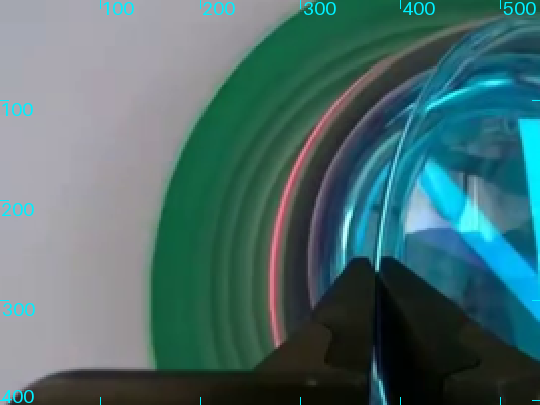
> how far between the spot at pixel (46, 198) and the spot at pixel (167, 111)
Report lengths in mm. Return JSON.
{"value_mm": 61}
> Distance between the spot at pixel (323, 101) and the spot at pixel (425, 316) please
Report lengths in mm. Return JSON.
{"value_mm": 114}
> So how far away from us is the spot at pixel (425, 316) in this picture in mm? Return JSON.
{"value_mm": 72}
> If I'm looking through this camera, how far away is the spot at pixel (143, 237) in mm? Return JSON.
{"value_mm": 201}
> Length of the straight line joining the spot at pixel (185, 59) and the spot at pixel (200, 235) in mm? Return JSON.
{"value_mm": 85}
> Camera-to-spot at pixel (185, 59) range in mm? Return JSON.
{"value_mm": 209}
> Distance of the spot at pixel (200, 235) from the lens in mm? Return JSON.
{"value_mm": 169}
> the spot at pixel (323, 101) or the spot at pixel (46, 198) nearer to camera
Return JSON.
{"value": "spot at pixel (323, 101)"}
